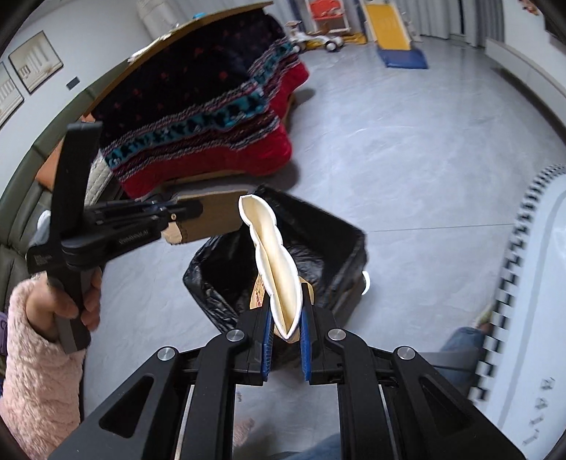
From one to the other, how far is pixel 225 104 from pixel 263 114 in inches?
4.75

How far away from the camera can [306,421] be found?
42.7 cm

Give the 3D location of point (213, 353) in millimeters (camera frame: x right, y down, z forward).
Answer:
(-24, 43, 67)

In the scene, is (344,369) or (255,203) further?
(255,203)

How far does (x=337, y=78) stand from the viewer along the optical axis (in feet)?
4.109

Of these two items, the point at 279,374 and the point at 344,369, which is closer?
the point at 344,369

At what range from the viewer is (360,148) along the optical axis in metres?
0.839

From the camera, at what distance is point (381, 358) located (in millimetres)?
68

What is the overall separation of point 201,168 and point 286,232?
48.3 centimetres

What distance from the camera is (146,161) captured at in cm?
86.3

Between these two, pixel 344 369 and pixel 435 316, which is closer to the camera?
pixel 344 369

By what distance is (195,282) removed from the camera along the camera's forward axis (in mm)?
481

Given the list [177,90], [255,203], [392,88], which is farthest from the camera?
[392,88]

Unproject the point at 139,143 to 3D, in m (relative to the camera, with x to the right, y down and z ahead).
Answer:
(-0.608, -0.372, 0.767)

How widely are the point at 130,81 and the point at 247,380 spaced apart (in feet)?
2.844

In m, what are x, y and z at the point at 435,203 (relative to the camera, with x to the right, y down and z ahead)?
(0.502, -0.091, 0.618)

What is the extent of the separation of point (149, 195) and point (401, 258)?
1.315 meters

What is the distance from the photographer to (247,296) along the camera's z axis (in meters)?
0.656

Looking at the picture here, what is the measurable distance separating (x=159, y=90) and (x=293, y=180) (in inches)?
23.54

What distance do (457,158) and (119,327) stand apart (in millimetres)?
1644

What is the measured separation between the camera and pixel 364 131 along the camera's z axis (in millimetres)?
887

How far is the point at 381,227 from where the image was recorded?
64.4cm

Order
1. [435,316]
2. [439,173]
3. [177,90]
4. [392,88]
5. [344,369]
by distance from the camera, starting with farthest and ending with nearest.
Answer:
[392,88]
[439,173]
[177,90]
[435,316]
[344,369]
